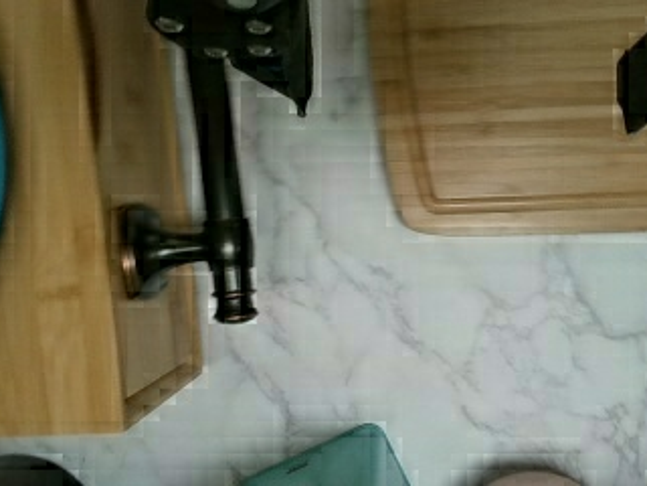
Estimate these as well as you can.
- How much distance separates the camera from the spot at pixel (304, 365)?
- About 16.6 in.
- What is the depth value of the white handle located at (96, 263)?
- No white handle visible.
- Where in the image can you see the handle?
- (219, 173)
